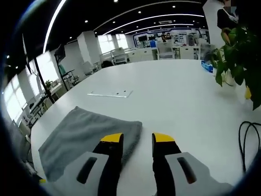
**Question:** what depth is the towel near (81, 132) at
**Answer:** 0.224m, roughly.

**Question:** How far apart, point to point, are the surface at (94, 41) and the towel near (81, 132)?
**Answer:** That's roughly 5.050m.

**Question:** camera to the surface at (193, 149) distance pls
**Answer:** I'd say 0.120m.

**Question:** For my depth test, please say which of the surface at (92, 42) and the surface at (87, 128) is the farther object.
**Answer:** The surface at (92, 42) is more distant.

**Question:** I'm trying to figure out if the surface at (94, 41) or the surface at (194, 100) is closer to the camera. Which?
**Answer:** The surface at (194, 100) is closest.

**Question:** Which of these two is further from the camera: the surface at (204, 75), the surface at (144, 42)?
**Answer:** I think the surface at (144, 42).

**Question:** dist the surface at (144, 42) to the surface at (193, 149)?
**Answer:** I'd say 6.017m.

